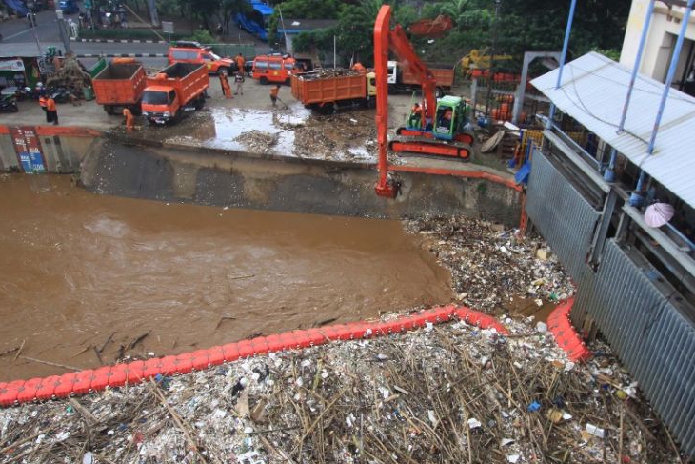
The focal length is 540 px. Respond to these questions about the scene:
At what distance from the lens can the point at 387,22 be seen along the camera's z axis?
41.0ft

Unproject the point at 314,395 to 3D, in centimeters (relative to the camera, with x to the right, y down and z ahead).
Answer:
(-50, 252, 816)

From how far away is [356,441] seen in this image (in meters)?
7.55

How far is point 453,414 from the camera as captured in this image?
800cm

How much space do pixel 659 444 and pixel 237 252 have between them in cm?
1038

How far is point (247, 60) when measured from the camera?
3079 centimetres

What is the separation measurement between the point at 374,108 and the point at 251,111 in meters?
4.63

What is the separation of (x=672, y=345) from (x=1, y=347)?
12009 millimetres

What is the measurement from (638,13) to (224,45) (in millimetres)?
23772

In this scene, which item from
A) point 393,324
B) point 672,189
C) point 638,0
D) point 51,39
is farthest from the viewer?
point 51,39

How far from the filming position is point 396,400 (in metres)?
8.19

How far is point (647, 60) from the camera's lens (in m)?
13.6

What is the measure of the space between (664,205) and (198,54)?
73.8 feet

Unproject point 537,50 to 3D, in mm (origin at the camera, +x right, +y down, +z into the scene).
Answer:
(7003, -6608, 20056)

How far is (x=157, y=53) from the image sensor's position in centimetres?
3409

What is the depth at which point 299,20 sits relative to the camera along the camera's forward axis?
3534 centimetres

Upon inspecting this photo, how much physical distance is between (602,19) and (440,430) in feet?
56.5

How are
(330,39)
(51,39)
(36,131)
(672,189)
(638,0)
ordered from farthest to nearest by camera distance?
(51,39) > (330,39) > (36,131) > (638,0) > (672,189)

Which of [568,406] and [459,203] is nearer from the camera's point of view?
[568,406]

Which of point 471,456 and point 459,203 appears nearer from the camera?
point 471,456

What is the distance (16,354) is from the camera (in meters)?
10.7

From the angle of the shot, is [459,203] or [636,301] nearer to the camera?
[636,301]

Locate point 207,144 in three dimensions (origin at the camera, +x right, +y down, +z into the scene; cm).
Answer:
(-436, -269, 1722)
